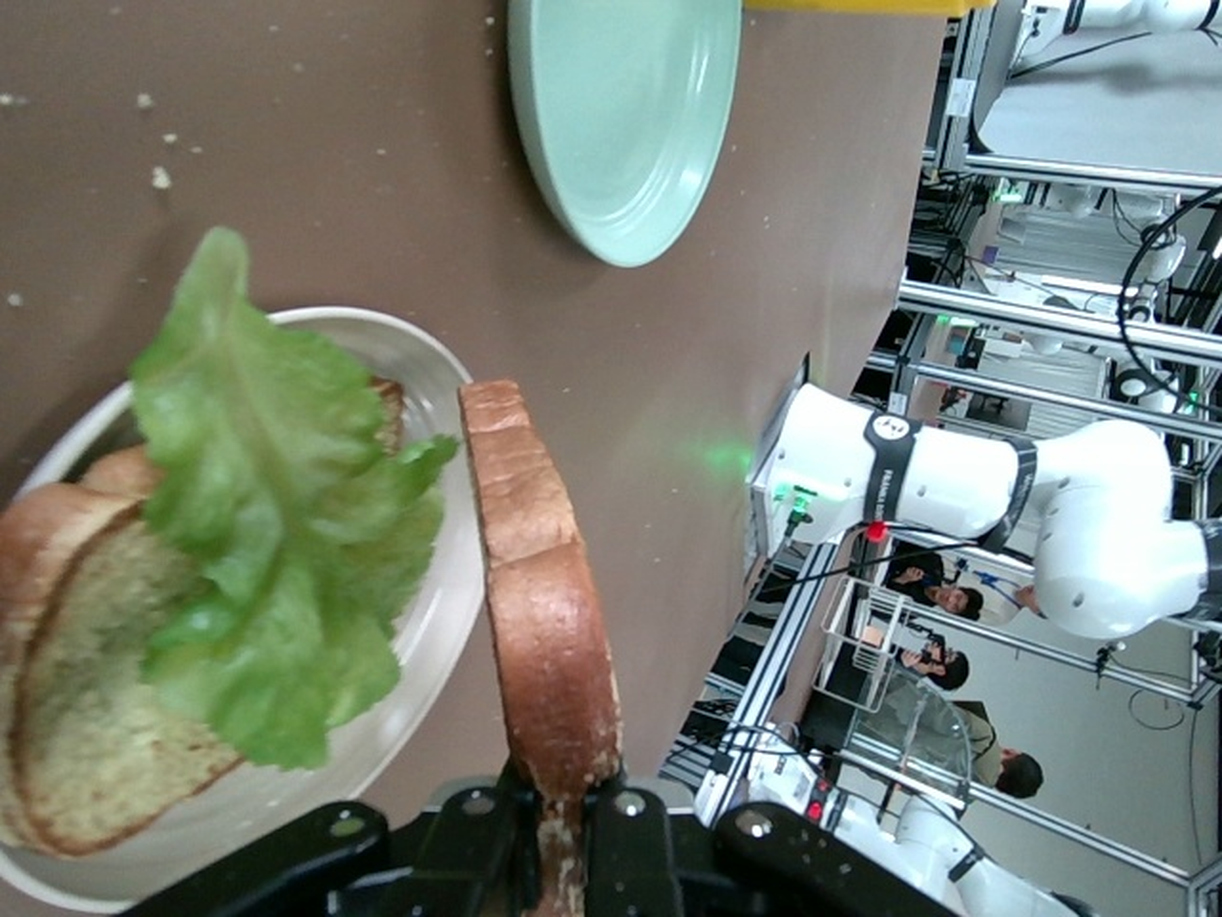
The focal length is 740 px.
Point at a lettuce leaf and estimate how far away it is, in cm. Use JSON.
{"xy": [308, 526], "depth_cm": 20.5}
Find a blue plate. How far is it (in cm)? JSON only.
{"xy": [621, 81], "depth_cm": 35.6}
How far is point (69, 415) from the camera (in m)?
0.191
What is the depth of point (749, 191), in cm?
56.7
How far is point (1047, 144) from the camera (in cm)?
189.9
